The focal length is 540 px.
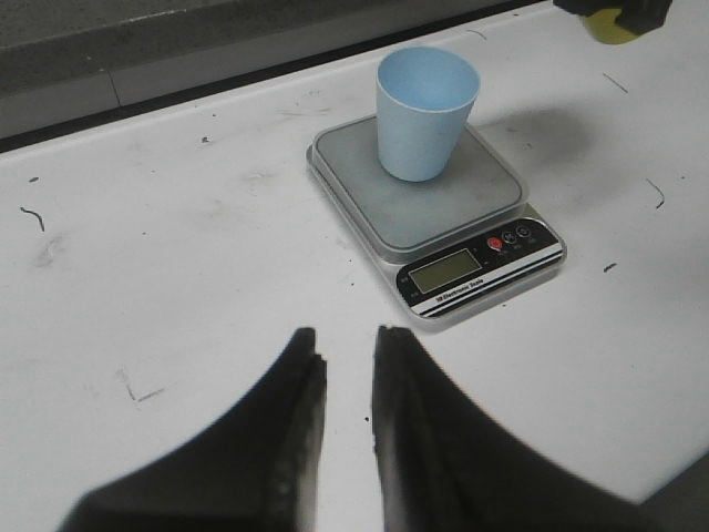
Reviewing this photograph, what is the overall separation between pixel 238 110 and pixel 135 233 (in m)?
0.170

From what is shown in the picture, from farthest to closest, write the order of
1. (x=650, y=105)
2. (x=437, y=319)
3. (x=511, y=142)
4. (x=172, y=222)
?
(x=650, y=105) > (x=511, y=142) > (x=172, y=222) > (x=437, y=319)

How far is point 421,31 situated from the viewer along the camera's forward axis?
2.122ft

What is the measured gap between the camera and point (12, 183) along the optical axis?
1.521 feet

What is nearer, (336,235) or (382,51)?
(336,235)

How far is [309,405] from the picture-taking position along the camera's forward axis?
0.097 m

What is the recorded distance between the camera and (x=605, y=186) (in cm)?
50.6

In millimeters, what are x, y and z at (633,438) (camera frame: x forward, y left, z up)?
(362, -183, -130)

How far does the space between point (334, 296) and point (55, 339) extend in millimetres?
196

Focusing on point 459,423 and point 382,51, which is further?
point 382,51

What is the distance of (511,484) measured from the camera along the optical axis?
6.6cm

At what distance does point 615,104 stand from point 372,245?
13.53 inches

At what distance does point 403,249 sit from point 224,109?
10.03 inches

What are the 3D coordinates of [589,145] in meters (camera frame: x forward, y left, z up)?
(0.539, -0.231, 0.094)

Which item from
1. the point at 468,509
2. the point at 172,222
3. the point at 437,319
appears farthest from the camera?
the point at 172,222

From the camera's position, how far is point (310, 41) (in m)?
0.573

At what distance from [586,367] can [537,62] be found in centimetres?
37.6

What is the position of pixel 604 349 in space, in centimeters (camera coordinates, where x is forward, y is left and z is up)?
(40.1, -18.2, -7.9)

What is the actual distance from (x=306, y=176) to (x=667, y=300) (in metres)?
0.314

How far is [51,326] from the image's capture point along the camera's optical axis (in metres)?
0.385

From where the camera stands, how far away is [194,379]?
14.52 inches

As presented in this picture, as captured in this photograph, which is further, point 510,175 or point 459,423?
point 510,175

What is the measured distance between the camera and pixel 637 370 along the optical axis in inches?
15.42
